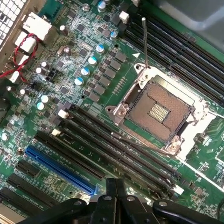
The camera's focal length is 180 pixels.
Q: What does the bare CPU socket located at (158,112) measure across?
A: 0.06 m.
